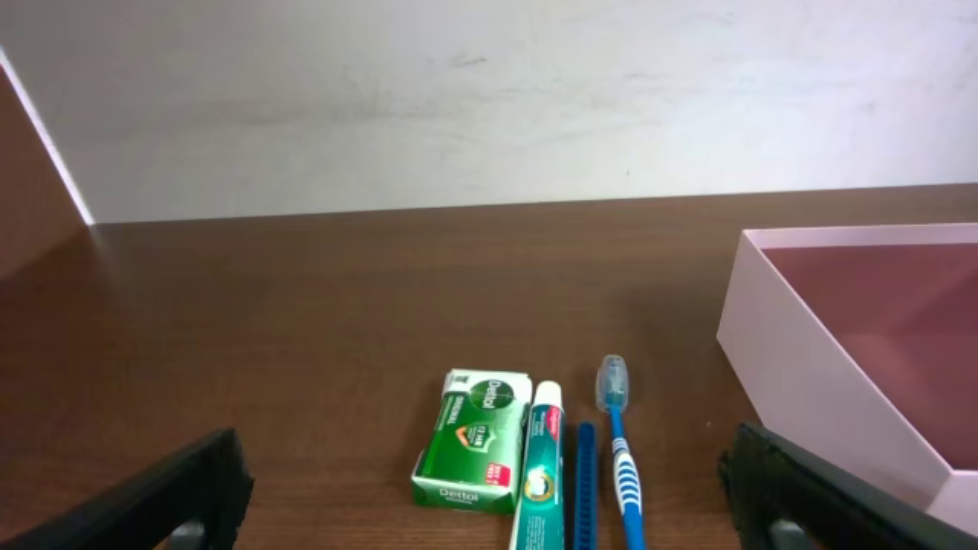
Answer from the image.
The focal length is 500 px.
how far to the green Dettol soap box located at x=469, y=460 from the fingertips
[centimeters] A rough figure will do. It measures 18 centimeters.
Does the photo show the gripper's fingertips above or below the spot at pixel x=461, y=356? The gripper's fingertips appear below the spot at pixel x=461, y=356 in the photo.
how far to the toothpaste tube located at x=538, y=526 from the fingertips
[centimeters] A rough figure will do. It measures 18 centimeters.
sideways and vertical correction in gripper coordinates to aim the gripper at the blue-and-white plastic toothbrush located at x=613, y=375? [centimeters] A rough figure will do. It's 8 centimeters right and 13 centimeters down in the gripper's frame.
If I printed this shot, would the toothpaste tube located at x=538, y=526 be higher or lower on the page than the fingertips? In the shot, the toothpaste tube located at x=538, y=526 appears lower than the fingertips.
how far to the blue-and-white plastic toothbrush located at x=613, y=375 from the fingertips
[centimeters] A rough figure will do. It measures 25 centimeters.
